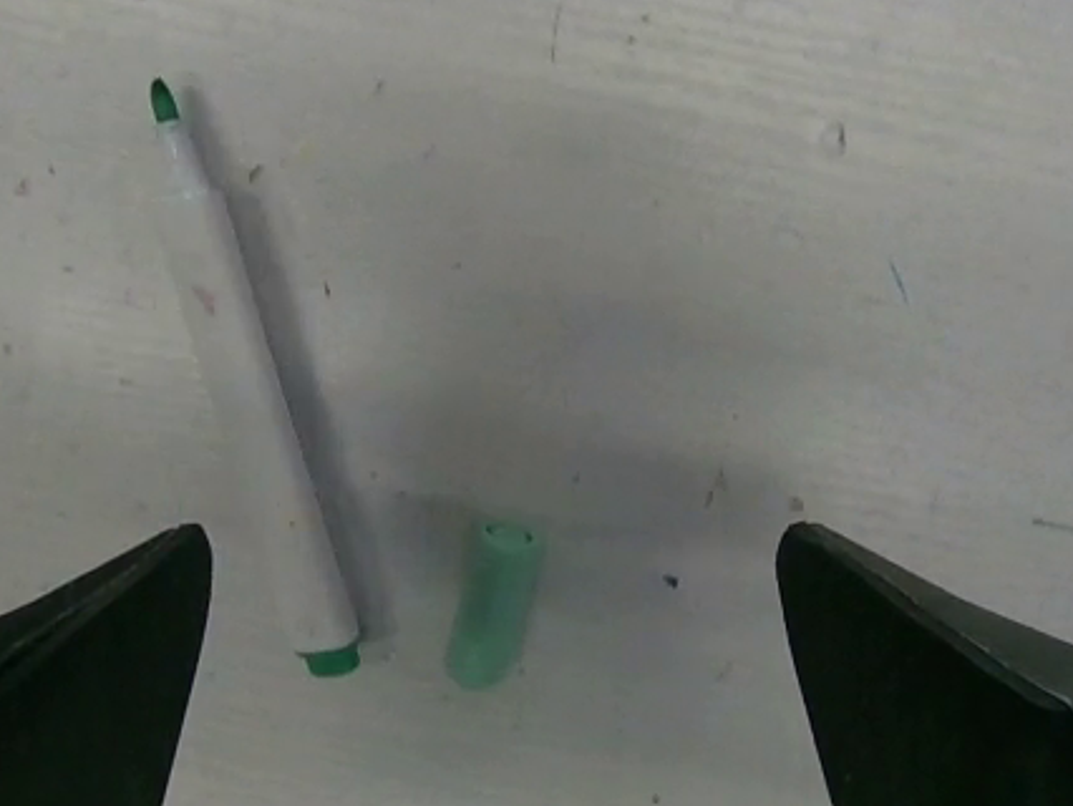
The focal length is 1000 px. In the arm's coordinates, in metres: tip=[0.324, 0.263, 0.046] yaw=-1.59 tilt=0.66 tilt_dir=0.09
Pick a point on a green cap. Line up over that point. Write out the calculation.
Green cap: at (338, 661)
Going straight down, the gripper lands at: (509, 438)
Offset right in the picture ≈ -0.033 m
Offset up in the picture ≈ -0.047 m
Picture right, in the arm's axes = (cos(yaw), sin(yaw)) = (cos(-1.59), sin(-1.59)) = (-0.019, -1.000)
Picture up, in the arm's axes = (-sin(yaw), cos(yaw)) = (1.000, -0.019)
Move = offset right × picture right + offset up × picture up = -0.033 × (-0.019, -1.000) + (-0.047) × (1.000, -0.019) = (-0.046, 0.034) m
New position = tip + move = (0.324, 0.263) + (-0.046, 0.034) = (0.278, 0.297) m
Length of the move = √((-0.046)² + 0.034²) = 0.057 m
Lined up already (within 0.02 m)? 0.057 ≥ 0.02, so no
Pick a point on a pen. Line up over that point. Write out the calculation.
Pen: at (293, 547)
Going straight down, the gripper lands at: (509, 438)
Offset right in the picture ≈ -0.042 m
Offset up in the picture ≈ -0.023 m
Picture right, in the arm's axes = (cos(yaw), sin(yaw)) = (cos(-1.59), sin(-1.59)) = (-0.019, -1.000)
Picture up, in the arm's axes = (-sin(yaw), cos(yaw)) = (1.000, -0.019)
Move = offset right × picture right + offset up × picture up = -0.042 × (-0.019, -1.000) + (-0.023) × (1.000, -0.019) = (-0.022, 0.042) m
New position = tip + move = (0.324, 0.263) + (-0.022, 0.042) = (0.302, 0.305) m
Length of the move = √((-0.022)² + 0.042²) = 0.047 m
Lined up already (within 0.02 m)? 0.047 ≥ 0.02, so no
